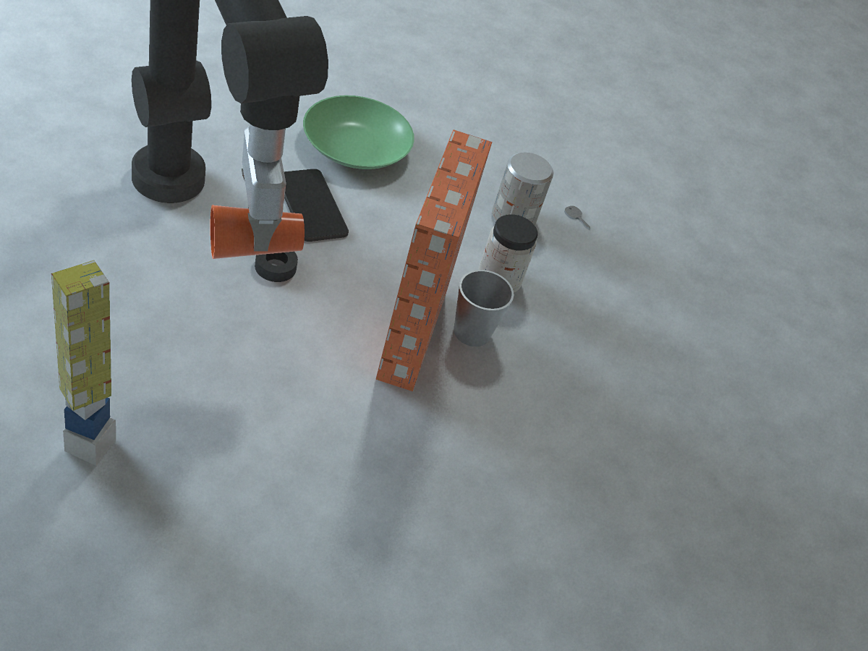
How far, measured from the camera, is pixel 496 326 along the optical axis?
1.548m

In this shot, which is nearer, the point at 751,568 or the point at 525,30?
the point at 751,568

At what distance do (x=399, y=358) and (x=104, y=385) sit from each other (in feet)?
1.280

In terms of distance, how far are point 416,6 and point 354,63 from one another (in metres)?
0.254

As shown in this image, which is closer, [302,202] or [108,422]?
[108,422]

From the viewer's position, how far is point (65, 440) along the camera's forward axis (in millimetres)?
1299

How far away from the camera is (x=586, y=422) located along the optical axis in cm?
151.4

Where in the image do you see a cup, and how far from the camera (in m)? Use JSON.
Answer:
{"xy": [241, 235], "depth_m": 1.313}

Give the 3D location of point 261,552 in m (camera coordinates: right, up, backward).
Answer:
(-0.201, -0.266, -1.279)

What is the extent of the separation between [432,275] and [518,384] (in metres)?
0.279

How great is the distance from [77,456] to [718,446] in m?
0.856

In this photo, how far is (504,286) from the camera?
154.4cm

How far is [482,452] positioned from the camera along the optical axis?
1.443 metres

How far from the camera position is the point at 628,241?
1.796m

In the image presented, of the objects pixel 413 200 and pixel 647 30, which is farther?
pixel 647 30

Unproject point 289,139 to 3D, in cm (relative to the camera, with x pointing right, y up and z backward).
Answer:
(-23.6, 30.4, -179.3)

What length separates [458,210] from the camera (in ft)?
4.301

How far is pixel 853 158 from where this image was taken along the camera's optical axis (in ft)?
6.881
